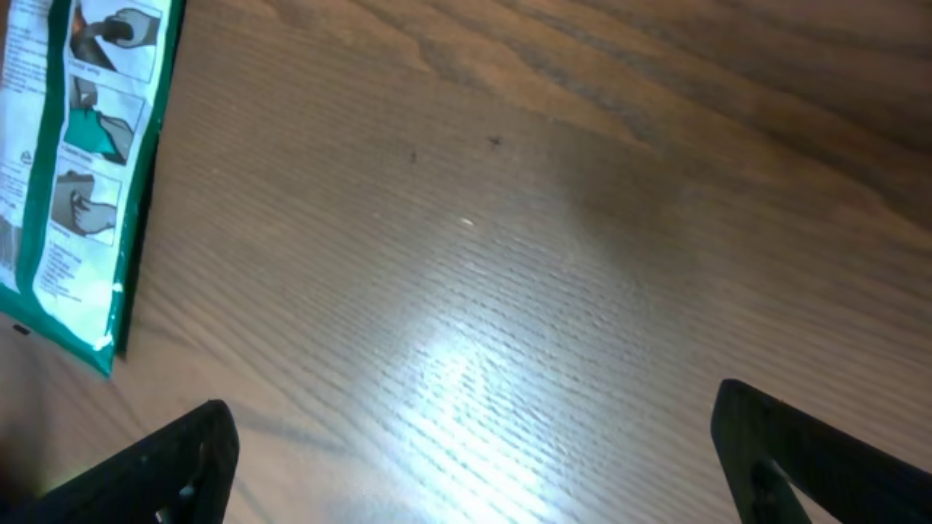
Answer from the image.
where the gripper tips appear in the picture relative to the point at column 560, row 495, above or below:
above
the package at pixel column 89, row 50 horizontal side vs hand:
left
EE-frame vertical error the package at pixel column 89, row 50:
up: 0.069 m
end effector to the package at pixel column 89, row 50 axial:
0.204 m
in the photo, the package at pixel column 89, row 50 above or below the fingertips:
above
